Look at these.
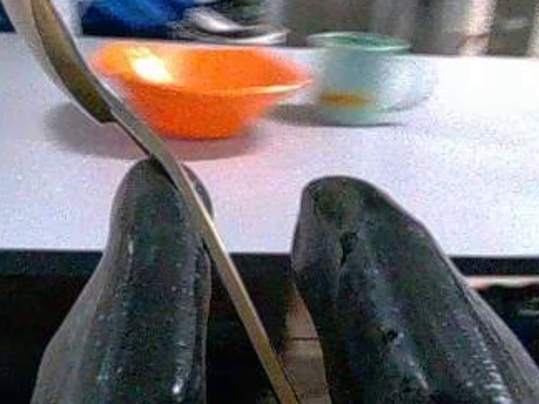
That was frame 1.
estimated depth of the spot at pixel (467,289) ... 2.9 in
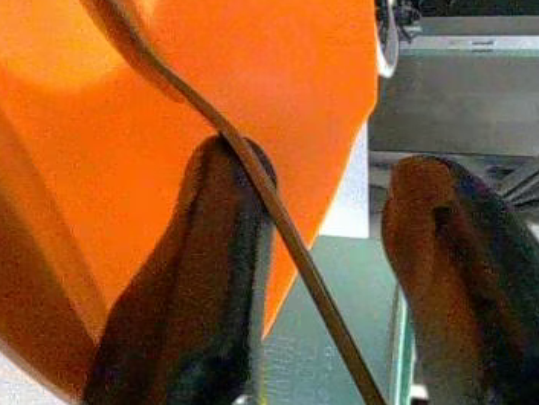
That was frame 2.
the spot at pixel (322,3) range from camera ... 8.5 in
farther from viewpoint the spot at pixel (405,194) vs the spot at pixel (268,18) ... the spot at pixel (268,18)
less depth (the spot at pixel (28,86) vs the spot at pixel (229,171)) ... the spot at pixel (229,171)
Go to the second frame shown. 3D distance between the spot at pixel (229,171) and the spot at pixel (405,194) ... 1.1 in
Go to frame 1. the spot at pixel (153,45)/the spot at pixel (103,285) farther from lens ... the spot at pixel (153,45)
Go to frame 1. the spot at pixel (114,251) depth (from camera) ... 2.9 in
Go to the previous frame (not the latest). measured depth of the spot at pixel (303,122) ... 25.0 in
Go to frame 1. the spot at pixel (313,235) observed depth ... 3.6 in
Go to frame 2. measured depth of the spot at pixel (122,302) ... 2.6 in
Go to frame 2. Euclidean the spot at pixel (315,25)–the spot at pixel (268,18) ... 0.7 in
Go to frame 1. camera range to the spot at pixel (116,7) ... 39.6 in
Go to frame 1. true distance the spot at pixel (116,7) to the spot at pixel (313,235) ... 39.1 in
